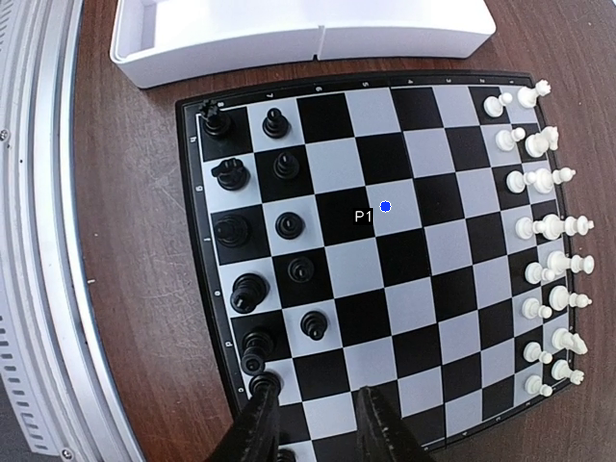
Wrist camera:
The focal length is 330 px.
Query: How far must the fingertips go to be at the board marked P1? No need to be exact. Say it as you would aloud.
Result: five inches
